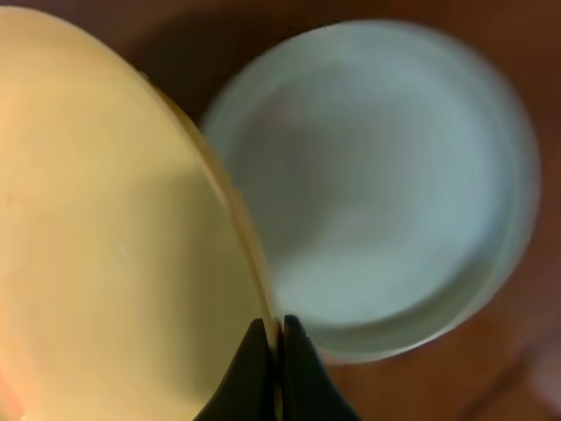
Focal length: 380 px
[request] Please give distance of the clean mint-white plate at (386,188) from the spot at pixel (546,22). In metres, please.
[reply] Around 0.112m.
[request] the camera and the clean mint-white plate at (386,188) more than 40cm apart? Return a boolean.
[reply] False
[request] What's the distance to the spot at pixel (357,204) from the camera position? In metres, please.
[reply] Roughly 0.216m from the viewpoint.
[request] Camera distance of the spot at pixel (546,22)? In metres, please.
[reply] Close to 0.191m.
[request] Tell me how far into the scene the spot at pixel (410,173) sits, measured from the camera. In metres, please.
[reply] It's about 0.207m away.
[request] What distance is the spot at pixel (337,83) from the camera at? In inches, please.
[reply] 8.9in, roughly.
